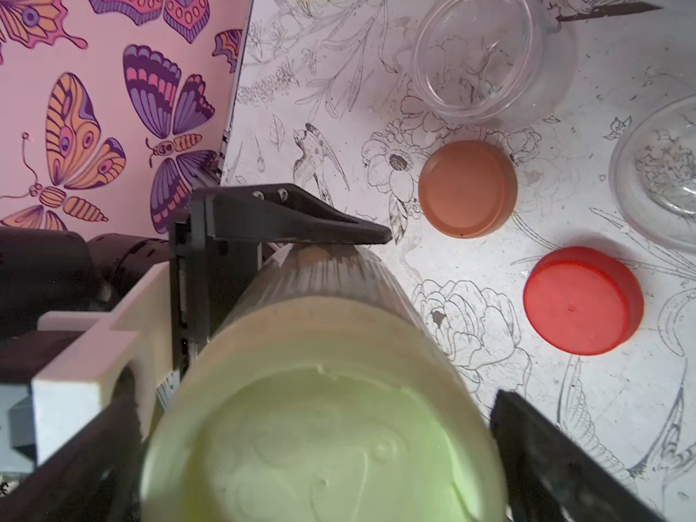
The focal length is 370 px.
- Viewing this image upside down (turned, not mirrored), which side of the brown lid at x=467, y=183 is the red lid at x=583, y=297 on, left or right?
[A] left [B] right
- A
- Poking the emptied jar so it moves toward the image's vertical centre line: left or right side?
[A] right [B] left
- A
- Viewing this image upside down (turned, not mirrored), which side of the red lid at x=583, y=297 is the brown lid at x=467, y=183 on, right or left?
[A] left [B] right
- B
- If the photo were mistakenly rotated 180 degrees and then flipped left-to-right, which side of centre would the emptied jar be on, left or right?
[A] left [B] right
- B
